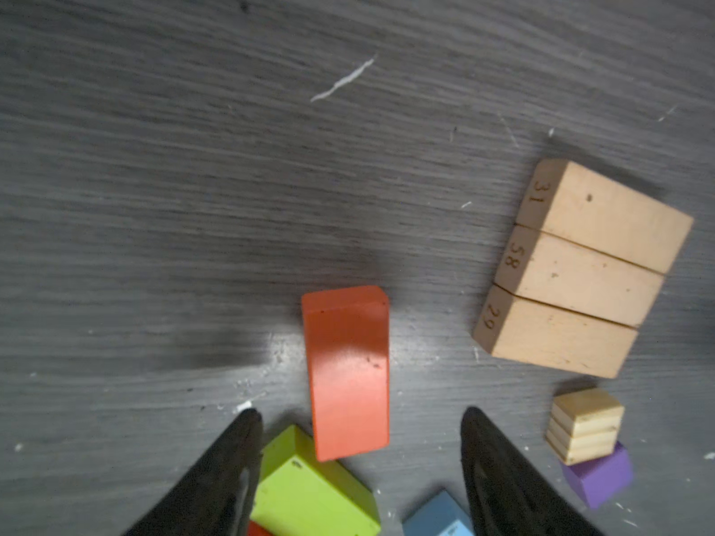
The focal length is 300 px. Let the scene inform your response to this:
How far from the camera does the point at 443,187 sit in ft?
0.37

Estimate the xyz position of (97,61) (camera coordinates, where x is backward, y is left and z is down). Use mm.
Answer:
(-78, 70, -52)

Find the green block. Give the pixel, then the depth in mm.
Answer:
(313, 487), 119 mm

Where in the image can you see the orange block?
[347, 371]

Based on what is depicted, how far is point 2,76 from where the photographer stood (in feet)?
0.24

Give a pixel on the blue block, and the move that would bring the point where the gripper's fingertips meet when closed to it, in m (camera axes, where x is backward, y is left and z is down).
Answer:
[438,515], offset (-0.058, -0.041, 0.067)

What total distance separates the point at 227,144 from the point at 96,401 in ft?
0.31

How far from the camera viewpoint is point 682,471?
0.22 meters

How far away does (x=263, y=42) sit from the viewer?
0.09 metres

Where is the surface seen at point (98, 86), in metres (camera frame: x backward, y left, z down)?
(-0.080, 0.071, -0.047)

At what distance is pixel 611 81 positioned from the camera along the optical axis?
0.384 feet

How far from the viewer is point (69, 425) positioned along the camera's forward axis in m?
0.10

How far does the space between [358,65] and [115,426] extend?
14.4 centimetres

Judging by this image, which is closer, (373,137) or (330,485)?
(373,137)

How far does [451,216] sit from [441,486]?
0.13 metres

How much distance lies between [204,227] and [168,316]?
3.2 cm

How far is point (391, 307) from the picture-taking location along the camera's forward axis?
4.82 inches

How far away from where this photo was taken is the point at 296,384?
12.2cm

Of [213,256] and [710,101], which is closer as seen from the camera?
[213,256]
